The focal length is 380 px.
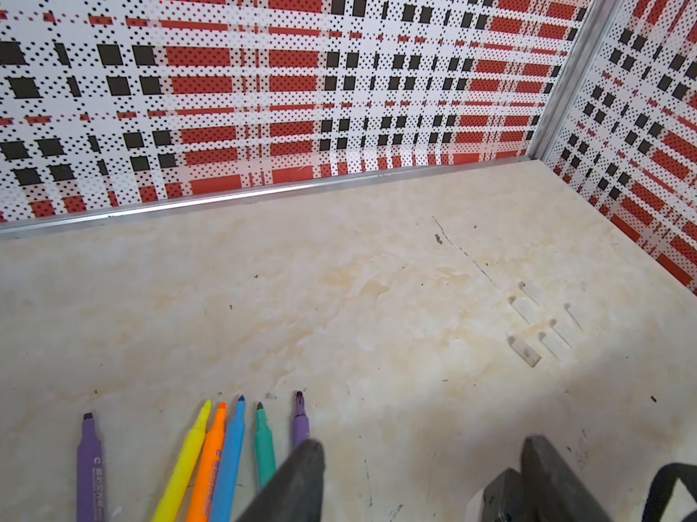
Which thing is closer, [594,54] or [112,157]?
[112,157]

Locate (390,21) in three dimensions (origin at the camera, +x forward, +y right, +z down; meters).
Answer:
(0.530, 0.063, -0.323)

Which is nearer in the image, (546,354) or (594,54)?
(546,354)

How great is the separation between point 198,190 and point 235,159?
0.070 metres

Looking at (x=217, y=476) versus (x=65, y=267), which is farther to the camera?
(x=65, y=267)

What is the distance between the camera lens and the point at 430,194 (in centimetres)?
64.6

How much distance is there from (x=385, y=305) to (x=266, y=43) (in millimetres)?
346

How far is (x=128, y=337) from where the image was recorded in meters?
0.423

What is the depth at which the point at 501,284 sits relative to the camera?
0.519 meters

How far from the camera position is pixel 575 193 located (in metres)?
0.710

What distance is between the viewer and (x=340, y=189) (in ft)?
2.037

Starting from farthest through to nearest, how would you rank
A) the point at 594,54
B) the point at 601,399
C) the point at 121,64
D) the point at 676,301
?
the point at 594,54
the point at 676,301
the point at 121,64
the point at 601,399

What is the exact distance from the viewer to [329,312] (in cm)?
46.3

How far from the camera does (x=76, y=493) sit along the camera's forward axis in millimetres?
325

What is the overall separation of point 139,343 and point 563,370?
1.518ft

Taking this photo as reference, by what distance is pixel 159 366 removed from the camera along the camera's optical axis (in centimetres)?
40.5

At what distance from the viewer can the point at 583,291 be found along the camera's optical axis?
0.523m

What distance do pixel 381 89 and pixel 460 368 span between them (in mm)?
424

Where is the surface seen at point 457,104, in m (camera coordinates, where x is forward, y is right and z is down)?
(0.679, 0.207, -0.277)

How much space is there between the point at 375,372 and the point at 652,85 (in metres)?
0.674

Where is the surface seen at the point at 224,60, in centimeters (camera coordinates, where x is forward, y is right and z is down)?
(49.6, -14.7, -23.3)

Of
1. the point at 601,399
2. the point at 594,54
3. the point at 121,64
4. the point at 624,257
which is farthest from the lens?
the point at 594,54

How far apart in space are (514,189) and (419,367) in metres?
0.438
